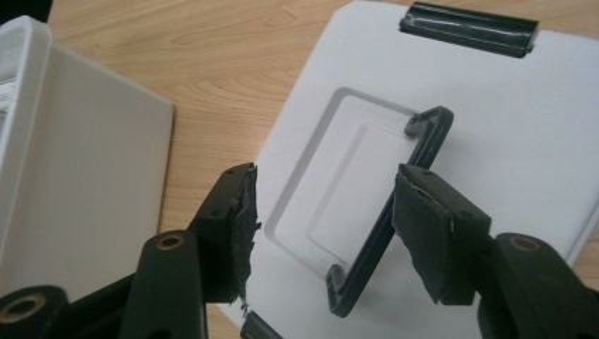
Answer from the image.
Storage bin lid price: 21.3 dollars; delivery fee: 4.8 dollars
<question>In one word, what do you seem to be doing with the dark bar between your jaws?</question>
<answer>Grasping</answer>
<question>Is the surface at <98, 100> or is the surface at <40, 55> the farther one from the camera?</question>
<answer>The surface at <98, 100></answer>
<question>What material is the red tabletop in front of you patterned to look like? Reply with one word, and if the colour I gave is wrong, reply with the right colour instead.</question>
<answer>Tan</answer>
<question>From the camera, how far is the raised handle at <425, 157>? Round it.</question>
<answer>About 13cm</answer>
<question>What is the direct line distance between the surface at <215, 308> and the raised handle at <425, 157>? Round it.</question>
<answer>About 20cm</answer>
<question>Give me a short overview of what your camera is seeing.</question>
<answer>I'm looking down at a white plastic lid or panel with dark fittings, including a dark handle, lying on a light wood-grain surface. The two dark jaws of my gripper are on either side of the handle. A pale plastic container stands off to the left.</answer>
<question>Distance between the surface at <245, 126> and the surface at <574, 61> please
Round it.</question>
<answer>About 21cm</answer>
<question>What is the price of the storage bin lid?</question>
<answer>The storage bin lid costs 21.3 dollars.</answer>
